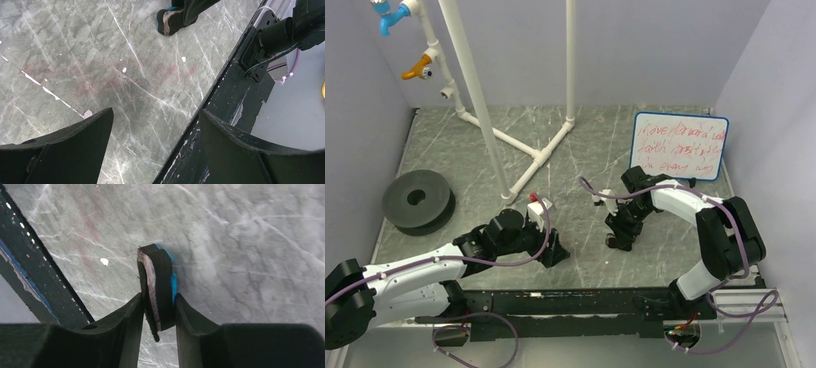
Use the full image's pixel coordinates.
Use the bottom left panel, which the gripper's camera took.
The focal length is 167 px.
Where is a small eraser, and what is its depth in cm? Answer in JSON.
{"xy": [157, 280], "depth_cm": 12.1}
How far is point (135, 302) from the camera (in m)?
0.119
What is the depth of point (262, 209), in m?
0.105
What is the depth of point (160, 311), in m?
0.128
